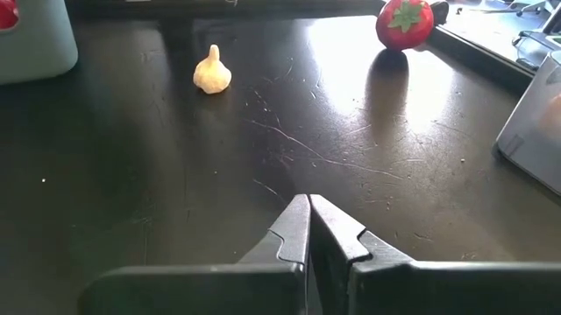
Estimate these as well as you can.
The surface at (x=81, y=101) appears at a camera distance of 24.9 centimeters.
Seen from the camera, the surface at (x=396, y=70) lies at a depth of 35.7 centimeters.
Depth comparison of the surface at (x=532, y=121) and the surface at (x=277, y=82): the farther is the surface at (x=277, y=82).
